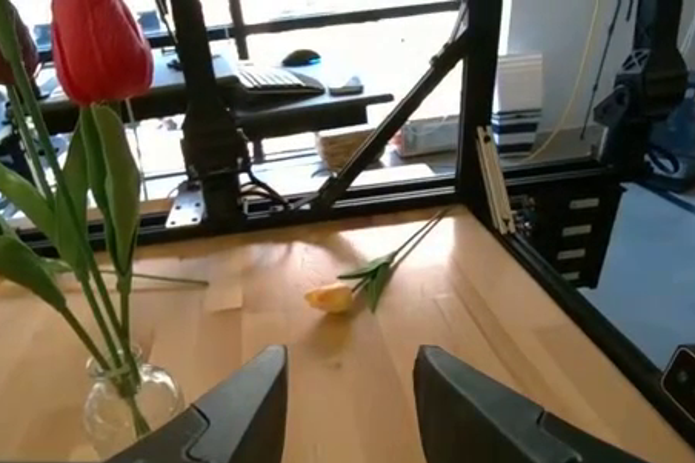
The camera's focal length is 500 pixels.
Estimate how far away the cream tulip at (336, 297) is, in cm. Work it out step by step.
Physical size ≈ 5.1 cm
Edge pixels: (308, 302), (355, 295)
Apparent size = √((355 - 308)² + (302 - 295)²) = 48 px
Depth = focal length × physical size / apparent size = 500 × 5.1 / 48 = 53.1 cm
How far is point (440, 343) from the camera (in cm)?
49.0
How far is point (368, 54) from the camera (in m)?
3.24
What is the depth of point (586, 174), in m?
0.75
